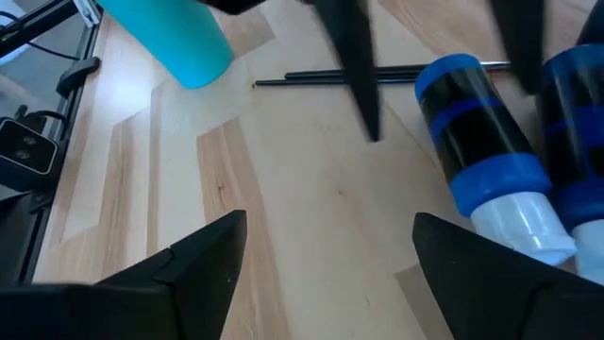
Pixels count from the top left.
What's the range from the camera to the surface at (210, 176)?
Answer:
~21.0 cm
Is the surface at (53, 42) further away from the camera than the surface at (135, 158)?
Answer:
yes
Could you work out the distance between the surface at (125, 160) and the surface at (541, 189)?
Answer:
~27.7 cm
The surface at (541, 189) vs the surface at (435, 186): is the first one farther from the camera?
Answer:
no
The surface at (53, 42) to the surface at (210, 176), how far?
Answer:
~51.2 cm
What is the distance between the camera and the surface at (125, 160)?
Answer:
~25.6 cm
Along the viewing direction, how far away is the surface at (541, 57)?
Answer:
~9.9 cm
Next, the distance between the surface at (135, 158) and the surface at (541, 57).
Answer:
~26.6 cm
